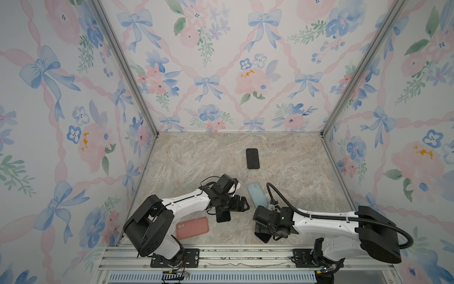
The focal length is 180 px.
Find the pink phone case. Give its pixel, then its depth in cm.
(198, 226), 85.4 cm
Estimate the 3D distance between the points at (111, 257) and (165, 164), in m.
0.503
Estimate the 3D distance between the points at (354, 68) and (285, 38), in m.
0.409
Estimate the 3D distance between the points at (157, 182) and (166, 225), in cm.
61.4
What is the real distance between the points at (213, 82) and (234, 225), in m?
0.765
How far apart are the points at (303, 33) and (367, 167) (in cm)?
72.3
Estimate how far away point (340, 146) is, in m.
1.094
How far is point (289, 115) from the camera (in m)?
1.162
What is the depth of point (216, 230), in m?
0.836
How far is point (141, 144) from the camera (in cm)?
110.5
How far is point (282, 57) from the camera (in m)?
0.886
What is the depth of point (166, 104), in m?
1.095
